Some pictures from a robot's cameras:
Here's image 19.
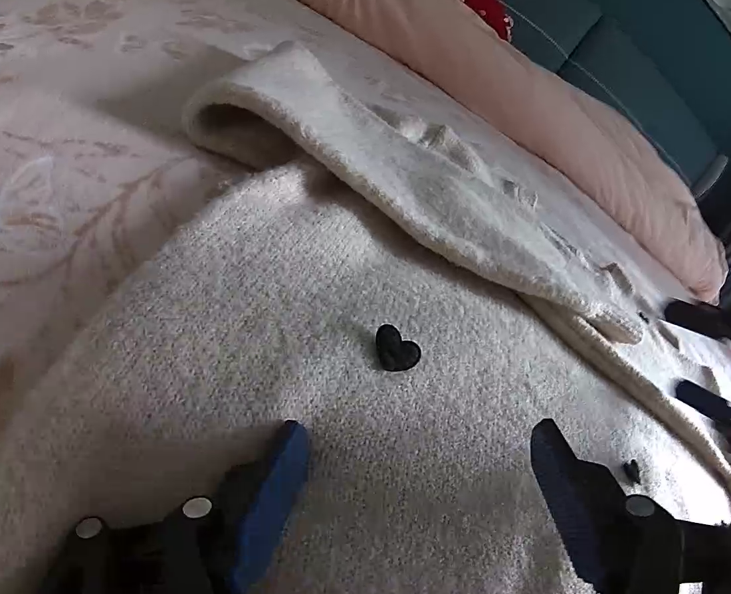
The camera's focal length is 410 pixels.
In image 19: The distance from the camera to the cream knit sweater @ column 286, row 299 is 14.1 cm.
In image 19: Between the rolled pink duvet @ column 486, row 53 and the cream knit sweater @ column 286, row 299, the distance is 78.4 cm.
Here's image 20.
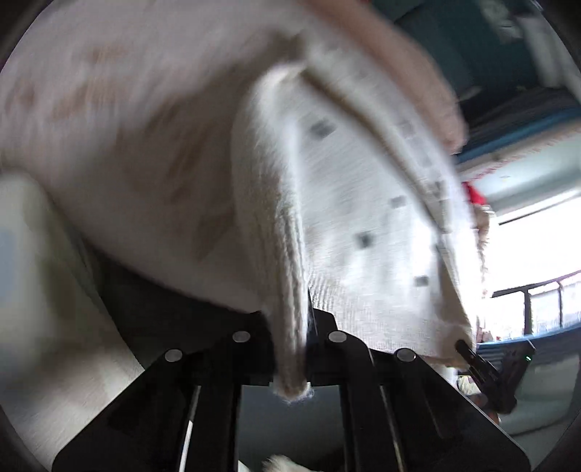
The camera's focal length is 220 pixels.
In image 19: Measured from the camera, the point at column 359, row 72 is 45.5 cm away.
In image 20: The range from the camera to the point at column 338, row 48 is 48.2 cm.
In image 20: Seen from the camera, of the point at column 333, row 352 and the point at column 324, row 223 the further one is the point at column 324, row 223.
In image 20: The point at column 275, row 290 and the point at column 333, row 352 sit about 3.4 cm from each other.
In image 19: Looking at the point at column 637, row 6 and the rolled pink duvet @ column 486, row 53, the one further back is the point at column 637, row 6.
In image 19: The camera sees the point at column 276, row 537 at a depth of 7.7 cm.
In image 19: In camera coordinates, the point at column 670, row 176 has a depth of 111.4 cm.
